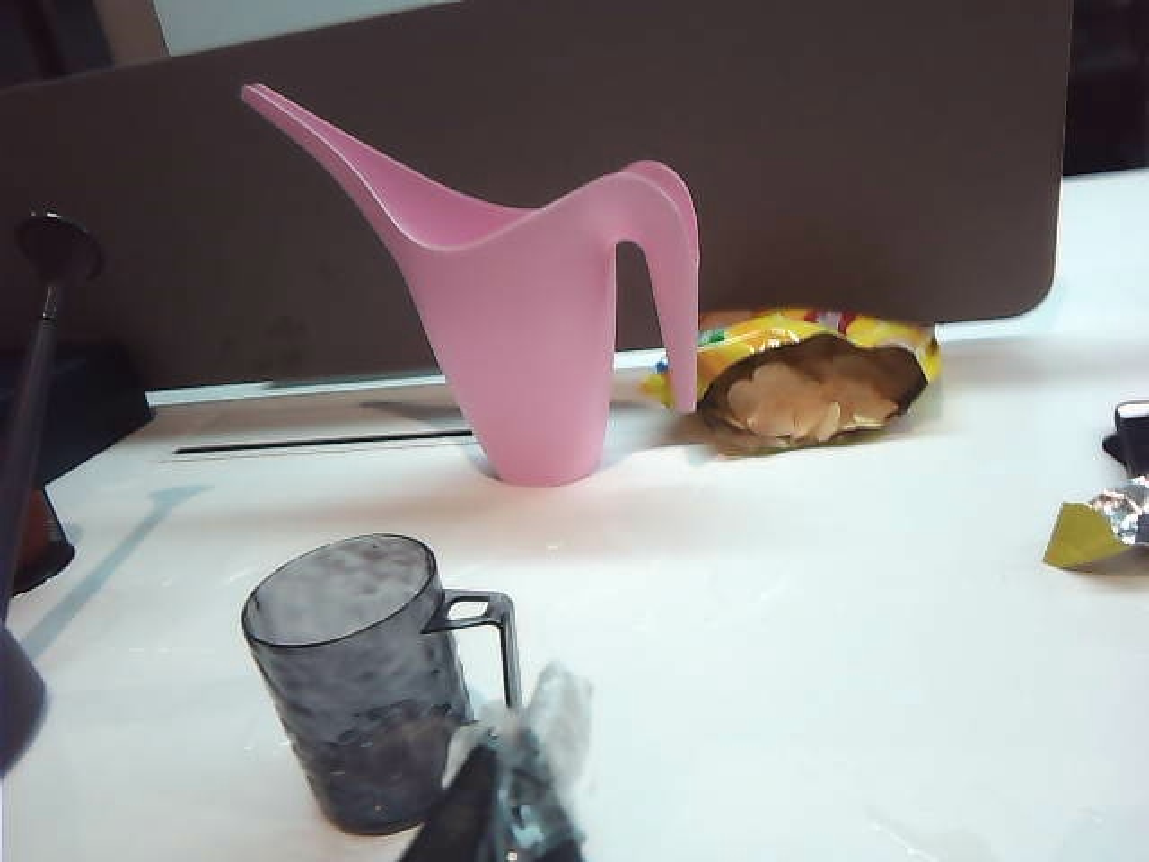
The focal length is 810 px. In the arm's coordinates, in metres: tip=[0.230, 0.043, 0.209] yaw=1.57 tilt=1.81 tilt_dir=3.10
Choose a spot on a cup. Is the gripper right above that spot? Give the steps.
Cup: pixel (381, 701)
Going straight down, the gripper lands: below the picture
Gap right in the picture ≈ -0.089 m
Gap up in the picture ≈ 0.183 m
Picture right, in the arm's axes = (cos(yaw), sin(yaw)) = (cos(1.57), sin(1.57)) = (0.001, 1.000)
Picture up, in the arm's axes = (-sin(yaw), cos(yaw)) = (-1.000, 0.001)
Move = gap right * picture right + gap up * picture up = -0.089 * (0.001, 1.000) + 0.183 * (-1.000, 0.001) = (-0.183, -0.089) m
New position = tip + move = (0.230, 0.043) + (-0.183, -0.089) = (0.047, -0.046) m
Length of the move = sqrt((-0.183)^2 + (-0.089)^2) = 0.203 m
Lined up (within 0.02 m)? 0.203 >= 0.02, so no
